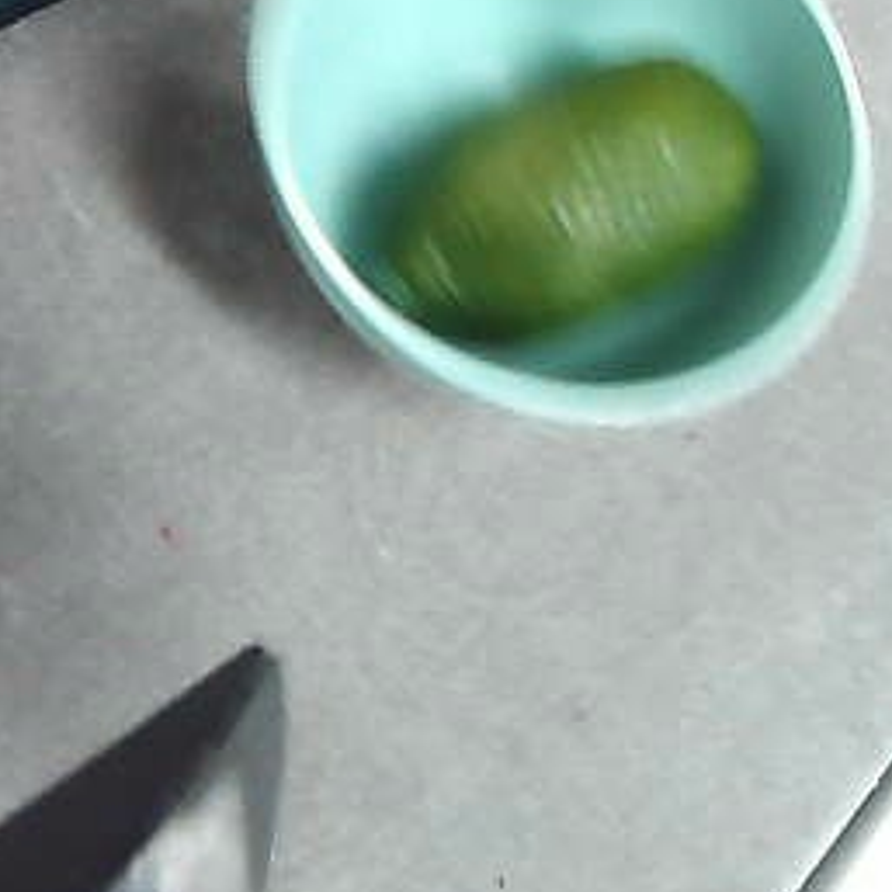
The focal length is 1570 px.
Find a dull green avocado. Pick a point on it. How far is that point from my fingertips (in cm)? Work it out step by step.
Where the fingertips would meet: at (635, 686), depth ~ 12.3 cm
Dull green avocado: at (577, 199), depth ~ 33.9 cm
Forward = object depth - fingertip depth = 33.9 - 12.3 = 21.6 cm
Right of the fingertips ~ -1.1 cm
Down from the fingertips ~ -5.3 cm
Straight-line distance = sqrt(forward**2 + right**2 + down**2) = sqrt(21.6**2 + (-1.1)**2 + (-5.3)**2) = 22.3 cm
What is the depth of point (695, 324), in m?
0.350
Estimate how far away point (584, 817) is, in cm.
33.2
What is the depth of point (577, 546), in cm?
35.6
